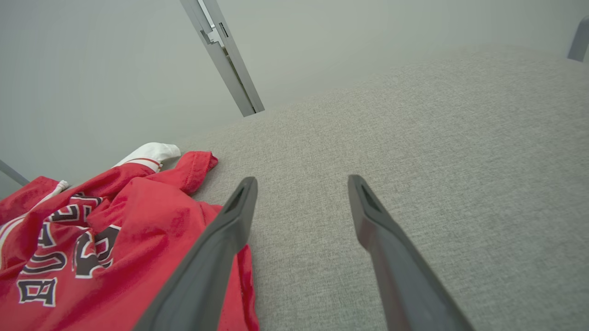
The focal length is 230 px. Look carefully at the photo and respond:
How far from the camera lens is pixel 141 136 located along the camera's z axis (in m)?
0.759

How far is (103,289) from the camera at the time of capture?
0.177 m

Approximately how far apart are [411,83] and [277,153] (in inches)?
8.24

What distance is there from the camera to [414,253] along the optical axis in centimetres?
6.9

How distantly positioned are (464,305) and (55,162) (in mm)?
1216

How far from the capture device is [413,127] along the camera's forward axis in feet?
0.786

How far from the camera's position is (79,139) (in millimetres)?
758

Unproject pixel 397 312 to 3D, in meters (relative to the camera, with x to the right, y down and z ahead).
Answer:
(0.027, 0.040, 0.060)

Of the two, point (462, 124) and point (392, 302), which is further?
point (462, 124)

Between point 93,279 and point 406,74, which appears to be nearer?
point 93,279

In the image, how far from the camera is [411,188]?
0.186 m

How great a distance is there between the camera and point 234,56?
0.618 m

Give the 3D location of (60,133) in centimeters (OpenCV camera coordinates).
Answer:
(-80.0, -10.8, 73.8)

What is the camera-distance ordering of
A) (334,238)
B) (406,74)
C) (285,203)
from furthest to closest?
(406,74)
(285,203)
(334,238)

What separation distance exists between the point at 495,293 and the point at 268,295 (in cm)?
13.7

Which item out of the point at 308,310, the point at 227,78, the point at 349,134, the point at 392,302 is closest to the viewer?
the point at 392,302

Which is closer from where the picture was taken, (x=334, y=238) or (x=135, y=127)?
(x=334, y=238)

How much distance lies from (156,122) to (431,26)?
33.50 inches

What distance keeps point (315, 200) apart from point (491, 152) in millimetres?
154

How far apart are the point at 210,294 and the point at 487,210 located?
0.182 metres

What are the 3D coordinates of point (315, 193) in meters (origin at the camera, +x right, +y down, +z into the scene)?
(0.019, 0.027, 0.212)

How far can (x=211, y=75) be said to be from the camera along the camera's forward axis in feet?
2.114

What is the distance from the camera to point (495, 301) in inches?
4.68
